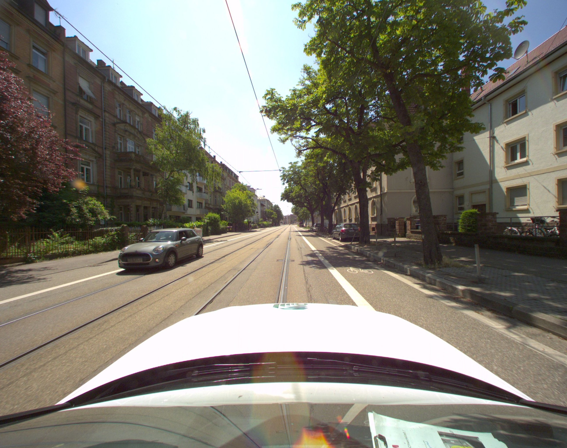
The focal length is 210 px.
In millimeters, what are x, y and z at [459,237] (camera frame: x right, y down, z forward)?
(8903, 767, 11001)

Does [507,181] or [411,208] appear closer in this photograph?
[507,181]

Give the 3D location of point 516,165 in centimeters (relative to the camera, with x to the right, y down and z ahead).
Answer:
(1493, -365, 1383)

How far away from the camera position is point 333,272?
651 centimetres

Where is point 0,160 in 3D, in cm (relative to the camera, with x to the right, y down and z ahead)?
(-994, -214, 735)

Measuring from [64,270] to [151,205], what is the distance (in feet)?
55.4

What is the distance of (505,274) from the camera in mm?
5322

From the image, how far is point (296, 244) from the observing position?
1484 cm

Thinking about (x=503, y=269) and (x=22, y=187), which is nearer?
(x=503, y=269)

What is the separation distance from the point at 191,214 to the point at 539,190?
39601 millimetres

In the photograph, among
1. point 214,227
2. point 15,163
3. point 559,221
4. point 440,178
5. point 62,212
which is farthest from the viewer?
point 214,227

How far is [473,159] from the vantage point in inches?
671

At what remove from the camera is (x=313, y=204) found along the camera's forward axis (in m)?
44.7

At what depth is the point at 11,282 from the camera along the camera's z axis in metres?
6.64

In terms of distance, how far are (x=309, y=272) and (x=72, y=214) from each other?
1539 cm

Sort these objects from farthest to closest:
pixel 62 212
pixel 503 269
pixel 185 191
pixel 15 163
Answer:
pixel 185 191
pixel 62 212
pixel 15 163
pixel 503 269

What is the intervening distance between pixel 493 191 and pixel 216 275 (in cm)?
1975

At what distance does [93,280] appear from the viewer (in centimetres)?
638

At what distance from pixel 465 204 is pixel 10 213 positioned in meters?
27.3

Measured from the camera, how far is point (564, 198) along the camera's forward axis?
37.9 ft

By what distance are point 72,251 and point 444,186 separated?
2697cm

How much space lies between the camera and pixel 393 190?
19.2 m

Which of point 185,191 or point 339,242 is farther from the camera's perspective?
point 185,191
